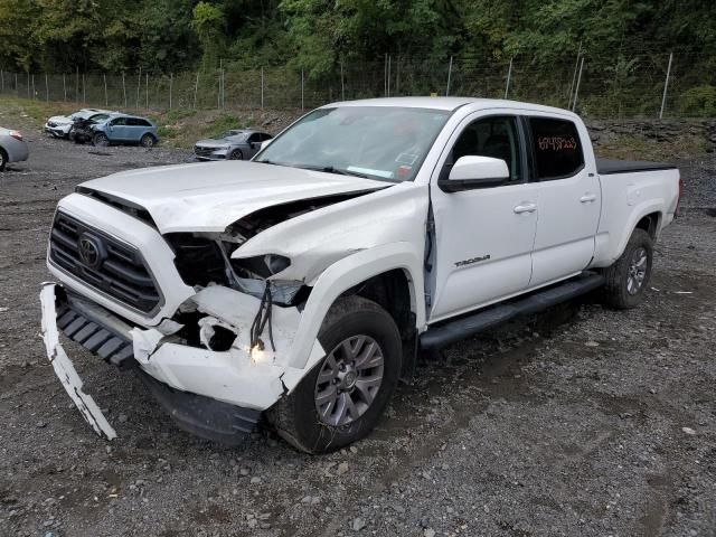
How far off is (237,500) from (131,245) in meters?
1.34

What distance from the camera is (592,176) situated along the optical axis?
205 inches

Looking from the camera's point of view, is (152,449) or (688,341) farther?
(688,341)

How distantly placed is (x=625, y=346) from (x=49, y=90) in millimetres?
50894

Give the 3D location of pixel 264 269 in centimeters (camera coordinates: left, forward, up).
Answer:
(45, 294, 0)

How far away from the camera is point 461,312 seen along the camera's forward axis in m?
4.06

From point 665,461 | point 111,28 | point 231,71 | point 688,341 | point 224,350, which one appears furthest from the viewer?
point 111,28

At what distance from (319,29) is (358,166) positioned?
90.6ft

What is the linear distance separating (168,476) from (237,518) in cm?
50

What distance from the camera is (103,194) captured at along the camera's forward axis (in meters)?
3.39

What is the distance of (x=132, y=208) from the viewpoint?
3205 mm

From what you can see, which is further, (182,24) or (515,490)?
(182,24)

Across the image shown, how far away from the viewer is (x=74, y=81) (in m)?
45.2

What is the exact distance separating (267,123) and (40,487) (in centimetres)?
2808

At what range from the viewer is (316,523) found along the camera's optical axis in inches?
112

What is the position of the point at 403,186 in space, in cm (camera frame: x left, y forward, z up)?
(-26, 356, 48)

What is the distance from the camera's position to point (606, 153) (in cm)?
1647

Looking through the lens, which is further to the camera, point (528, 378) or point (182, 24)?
point (182, 24)

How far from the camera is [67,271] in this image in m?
3.53

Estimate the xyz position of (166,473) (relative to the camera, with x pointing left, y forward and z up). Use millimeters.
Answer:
(979, 3119, -1047)

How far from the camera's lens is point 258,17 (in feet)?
135

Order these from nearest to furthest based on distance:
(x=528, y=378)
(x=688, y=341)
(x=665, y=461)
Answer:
(x=665, y=461)
(x=528, y=378)
(x=688, y=341)

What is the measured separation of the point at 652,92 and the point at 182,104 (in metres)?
28.2
